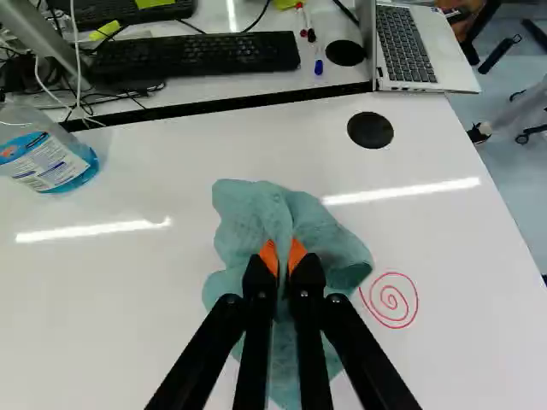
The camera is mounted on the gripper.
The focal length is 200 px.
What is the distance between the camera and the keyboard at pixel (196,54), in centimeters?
42.5 cm
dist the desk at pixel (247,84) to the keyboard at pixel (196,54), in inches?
4.9 in
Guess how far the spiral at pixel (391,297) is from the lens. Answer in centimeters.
29.2 cm
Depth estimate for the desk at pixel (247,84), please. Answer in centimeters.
43.3 cm
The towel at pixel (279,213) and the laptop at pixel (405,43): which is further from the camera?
the laptop
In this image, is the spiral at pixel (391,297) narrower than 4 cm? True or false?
false
